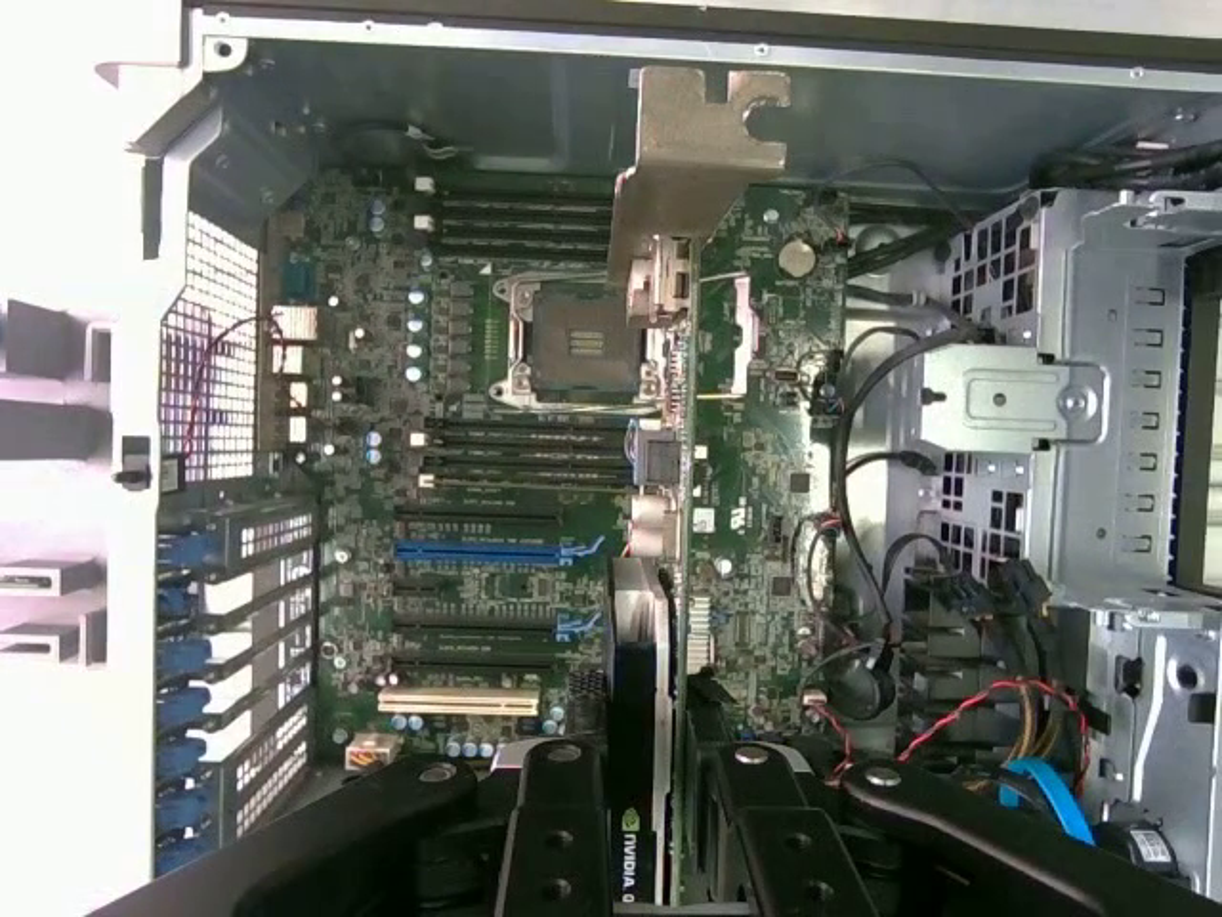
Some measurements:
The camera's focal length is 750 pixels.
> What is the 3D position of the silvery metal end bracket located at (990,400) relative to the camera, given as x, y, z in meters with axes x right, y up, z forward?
0.172, 0.030, 0.338
